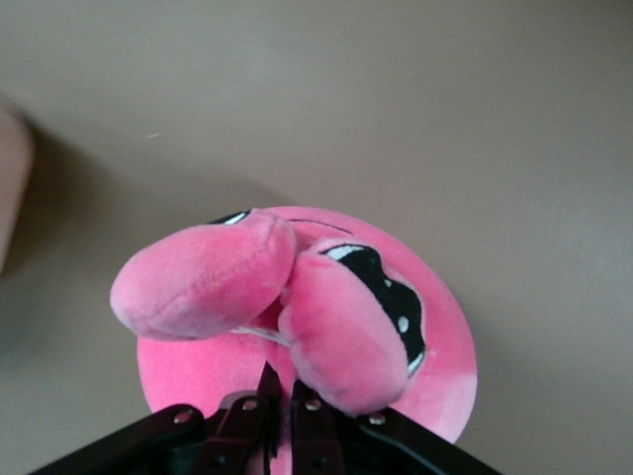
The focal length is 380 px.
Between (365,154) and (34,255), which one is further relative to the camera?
(34,255)

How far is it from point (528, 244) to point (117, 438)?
1.064 ft

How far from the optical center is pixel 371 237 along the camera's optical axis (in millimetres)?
171

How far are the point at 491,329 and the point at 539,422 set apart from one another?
100 millimetres

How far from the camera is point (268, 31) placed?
314 millimetres

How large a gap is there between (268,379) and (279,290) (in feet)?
0.128

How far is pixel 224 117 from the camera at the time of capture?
1.071ft

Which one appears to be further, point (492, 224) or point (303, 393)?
point (492, 224)

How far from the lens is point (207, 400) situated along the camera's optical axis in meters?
0.151

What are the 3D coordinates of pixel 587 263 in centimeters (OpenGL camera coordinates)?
(22.8, -2.1, -32.1)

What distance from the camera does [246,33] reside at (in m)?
0.315

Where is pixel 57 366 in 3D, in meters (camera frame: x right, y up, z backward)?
(-0.258, -0.126, -0.374)

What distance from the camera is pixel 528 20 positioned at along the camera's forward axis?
29.8 cm

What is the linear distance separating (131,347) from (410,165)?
0.310 metres

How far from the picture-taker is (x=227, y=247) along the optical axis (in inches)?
4.51

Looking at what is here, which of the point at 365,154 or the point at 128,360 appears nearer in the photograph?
the point at 365,154

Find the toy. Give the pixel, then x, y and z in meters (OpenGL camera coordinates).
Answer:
(326,328), at (0.002, -0.026, -0.111)

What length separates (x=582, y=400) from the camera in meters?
0.339
